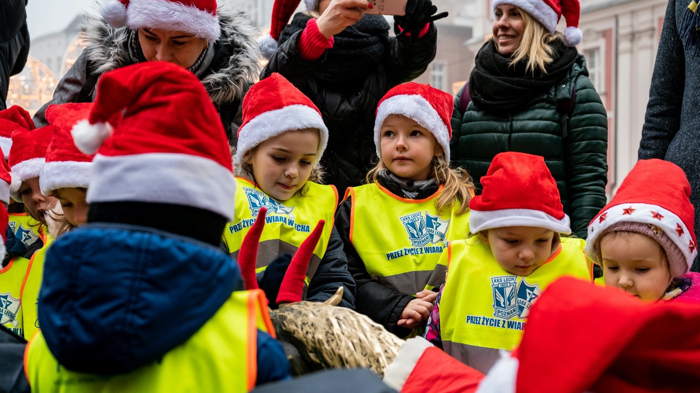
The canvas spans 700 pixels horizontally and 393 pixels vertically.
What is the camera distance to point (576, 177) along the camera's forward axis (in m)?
3.29

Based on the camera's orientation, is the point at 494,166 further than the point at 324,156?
No

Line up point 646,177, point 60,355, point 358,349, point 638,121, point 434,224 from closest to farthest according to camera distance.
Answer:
point 60,355
point 358,349
point 646,177
point 434,224
point 638,121

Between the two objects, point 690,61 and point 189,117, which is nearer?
point 189,117

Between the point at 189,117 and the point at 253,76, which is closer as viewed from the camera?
the point at 189,117

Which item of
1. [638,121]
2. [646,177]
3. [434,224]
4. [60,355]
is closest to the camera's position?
[60,355]

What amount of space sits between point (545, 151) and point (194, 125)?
2259 millimetres

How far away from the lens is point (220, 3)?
12.0 ft

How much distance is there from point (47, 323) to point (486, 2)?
1422cm

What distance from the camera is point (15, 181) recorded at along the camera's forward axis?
2973mm

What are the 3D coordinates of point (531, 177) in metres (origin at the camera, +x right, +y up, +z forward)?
(0.68, 0.07, 2.66)

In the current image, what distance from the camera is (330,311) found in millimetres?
1671

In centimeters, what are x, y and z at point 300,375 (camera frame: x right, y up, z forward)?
(-11, -41, 161)

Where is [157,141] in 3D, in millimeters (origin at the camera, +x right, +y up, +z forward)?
(-382, 110, 1387)

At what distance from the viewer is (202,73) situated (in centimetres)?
322

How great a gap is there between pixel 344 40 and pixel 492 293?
56.2 inches

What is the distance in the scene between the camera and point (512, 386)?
106cm

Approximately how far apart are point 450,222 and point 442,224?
38mm

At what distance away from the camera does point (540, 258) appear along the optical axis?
8.85 ft

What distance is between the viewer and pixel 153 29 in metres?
3.09

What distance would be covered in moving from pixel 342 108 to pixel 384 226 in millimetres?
658

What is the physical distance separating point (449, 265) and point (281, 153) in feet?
2.68

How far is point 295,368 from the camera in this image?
161cm
